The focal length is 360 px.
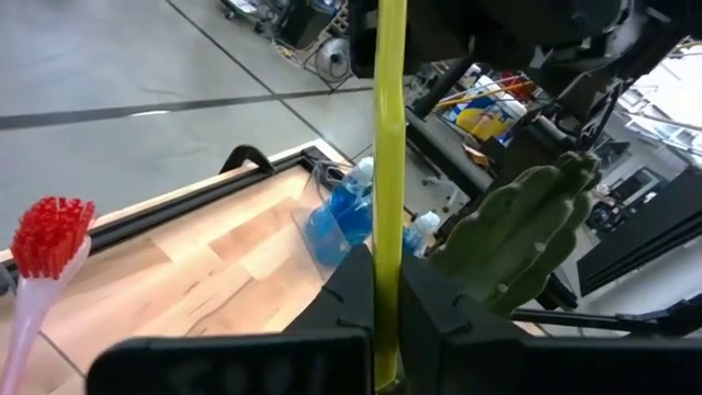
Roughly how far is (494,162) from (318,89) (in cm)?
297.1

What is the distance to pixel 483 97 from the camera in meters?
1.289

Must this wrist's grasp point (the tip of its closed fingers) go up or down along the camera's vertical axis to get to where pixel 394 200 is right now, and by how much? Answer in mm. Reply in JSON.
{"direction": "up", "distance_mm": 19}

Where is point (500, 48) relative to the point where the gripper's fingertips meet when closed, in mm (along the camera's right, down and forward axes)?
(58, -90, 55)

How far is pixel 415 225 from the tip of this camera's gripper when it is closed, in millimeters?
465

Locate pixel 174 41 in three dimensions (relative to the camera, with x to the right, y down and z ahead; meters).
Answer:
(-1.364, -1.215, 2.680)

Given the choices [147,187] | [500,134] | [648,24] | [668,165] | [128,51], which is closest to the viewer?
[648,24]

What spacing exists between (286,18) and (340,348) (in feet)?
14.511

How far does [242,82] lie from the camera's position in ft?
9.334

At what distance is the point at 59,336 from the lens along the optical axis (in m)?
0.306

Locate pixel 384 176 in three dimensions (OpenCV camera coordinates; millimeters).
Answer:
(7, -6, 87)

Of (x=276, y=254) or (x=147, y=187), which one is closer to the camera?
(x=276, y=254)

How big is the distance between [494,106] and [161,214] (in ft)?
3.955

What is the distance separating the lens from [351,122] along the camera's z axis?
11.784 ft

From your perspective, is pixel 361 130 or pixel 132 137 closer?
pixel 132 137

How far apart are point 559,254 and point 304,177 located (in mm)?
581

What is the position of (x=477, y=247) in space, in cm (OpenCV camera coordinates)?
(7.7, 2.9, 22.1)

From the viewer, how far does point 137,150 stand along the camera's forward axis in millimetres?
1679

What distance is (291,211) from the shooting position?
0.630 m

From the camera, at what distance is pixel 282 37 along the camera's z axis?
398.8 centimetres

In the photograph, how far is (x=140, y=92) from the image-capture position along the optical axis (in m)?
2.013

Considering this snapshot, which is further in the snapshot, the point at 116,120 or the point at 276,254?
the point at 116,120

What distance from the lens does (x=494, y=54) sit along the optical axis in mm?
168

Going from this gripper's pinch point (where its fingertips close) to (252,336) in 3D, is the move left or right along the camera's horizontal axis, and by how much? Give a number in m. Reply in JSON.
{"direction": "left", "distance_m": 0.021}

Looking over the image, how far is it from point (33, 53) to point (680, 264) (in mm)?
4992

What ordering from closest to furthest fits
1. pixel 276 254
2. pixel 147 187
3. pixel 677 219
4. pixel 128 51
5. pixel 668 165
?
pixel 276 254 → pixel 147 187 → pixel 128 51 → pixel 677 219 → pixel 668 165

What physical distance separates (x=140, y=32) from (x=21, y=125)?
140.0 centimetres
